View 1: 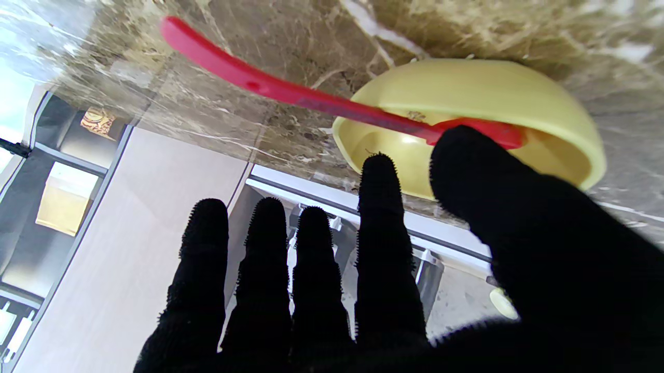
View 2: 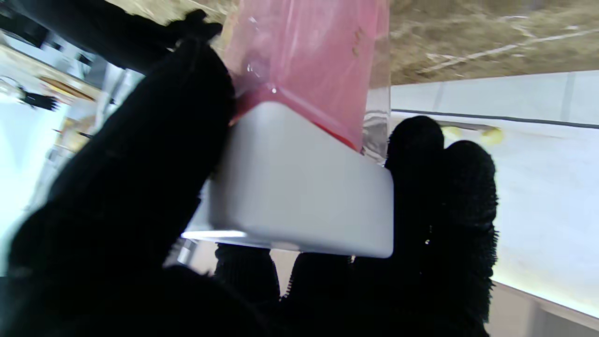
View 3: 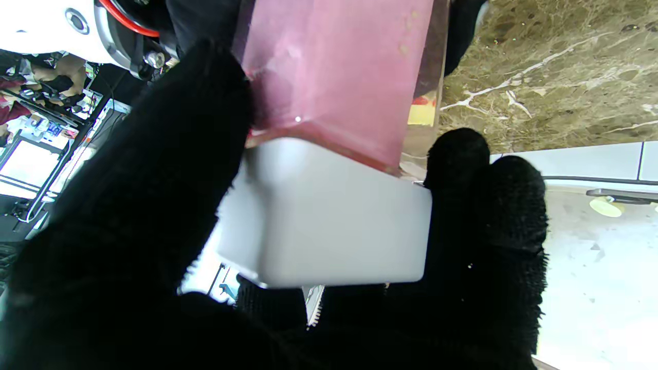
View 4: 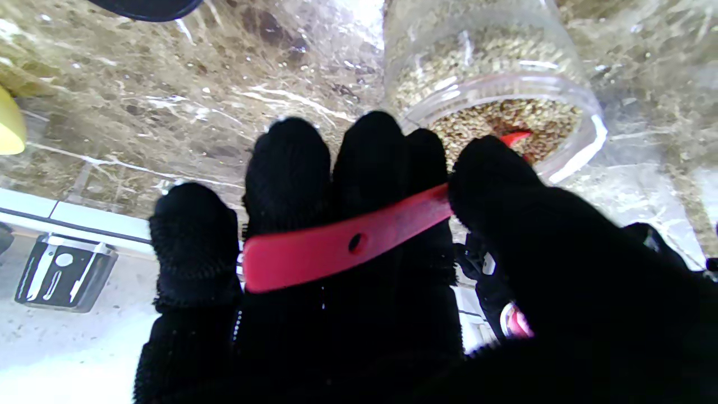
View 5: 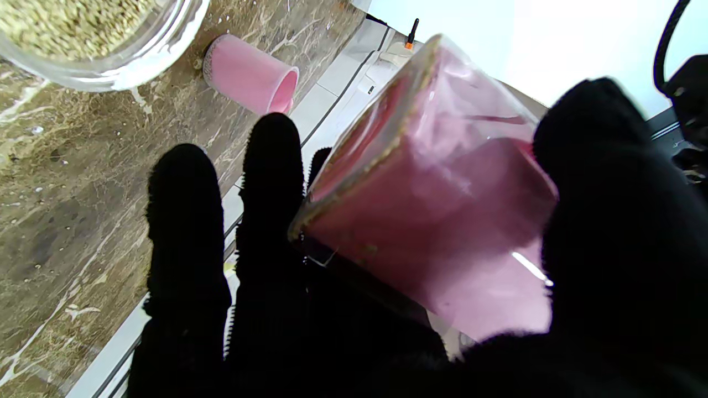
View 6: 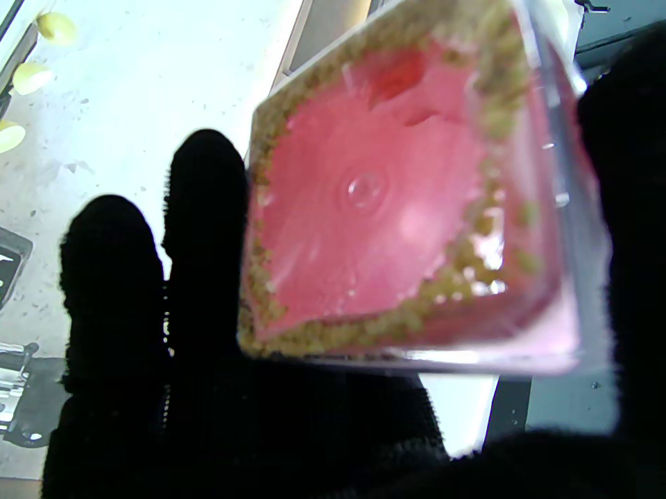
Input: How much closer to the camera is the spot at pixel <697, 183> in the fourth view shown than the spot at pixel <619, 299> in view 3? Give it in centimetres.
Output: 10.7 cm
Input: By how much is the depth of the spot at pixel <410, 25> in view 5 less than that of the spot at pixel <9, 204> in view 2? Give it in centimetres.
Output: 132.4 cm
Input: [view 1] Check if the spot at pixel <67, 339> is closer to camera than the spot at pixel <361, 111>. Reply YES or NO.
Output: NO
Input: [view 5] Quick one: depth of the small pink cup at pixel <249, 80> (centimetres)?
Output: Approx. 28.4 cm
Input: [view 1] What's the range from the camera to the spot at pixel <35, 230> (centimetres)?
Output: Approx. 46.5 cm
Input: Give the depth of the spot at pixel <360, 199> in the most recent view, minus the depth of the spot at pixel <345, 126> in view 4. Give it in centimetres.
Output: -17.9 cm
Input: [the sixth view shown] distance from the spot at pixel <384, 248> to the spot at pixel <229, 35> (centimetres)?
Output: Approx. 62.9 cm
